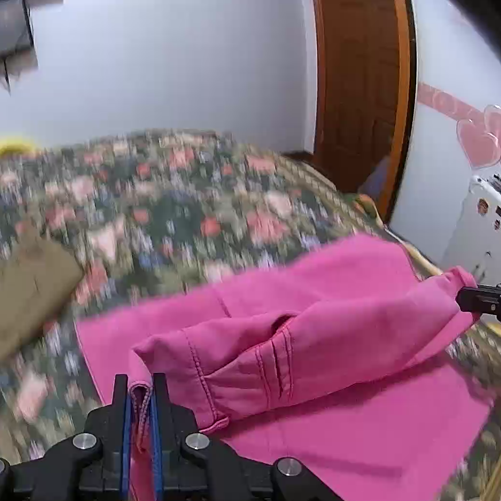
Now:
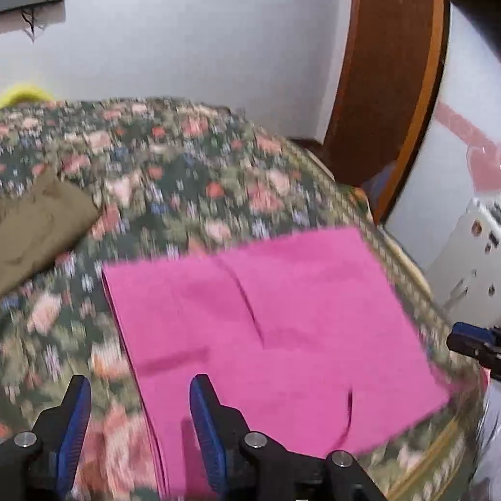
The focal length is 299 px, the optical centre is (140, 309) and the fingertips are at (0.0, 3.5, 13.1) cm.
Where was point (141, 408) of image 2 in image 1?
out of view
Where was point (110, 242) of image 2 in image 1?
[96, 309]
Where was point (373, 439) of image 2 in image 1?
[423, 500]
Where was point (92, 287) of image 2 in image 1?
[78, 369]
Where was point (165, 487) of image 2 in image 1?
out of view
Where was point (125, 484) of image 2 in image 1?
out of view
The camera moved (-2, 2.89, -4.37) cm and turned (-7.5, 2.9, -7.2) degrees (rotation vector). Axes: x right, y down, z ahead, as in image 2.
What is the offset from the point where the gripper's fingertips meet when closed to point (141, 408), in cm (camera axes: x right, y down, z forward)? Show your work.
In image 1: out of view, so can't triangulate
Depth ≈ 18.8 cm
Right of the camera ≈ 0.1 cm
Down from the camera ≈ 6.5 cm
From the fingertips = (right, down, depth) − fingertips = (0.1, 6.5, 18.8) − (0.0, 3.5, 13.1) = (0.1, 3.0, 5.7) cm
Between the fingers? no
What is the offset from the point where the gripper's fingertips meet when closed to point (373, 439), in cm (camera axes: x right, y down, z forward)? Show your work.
In image 1: (423, 500)
Lens distortion: too large to triangulate
Depth ≈ 15.0 cm
Right of the camera ≈ 16.8 cm
Down from the camera ≈ 9.4 cm
From the fingertips = (right, down, depth) − fingertips = (16.8, 9.4, 15.0) − (0.0, 3.5, 13.1) = (16.8, 5.9, 1.9) cm
Between the fingers? no
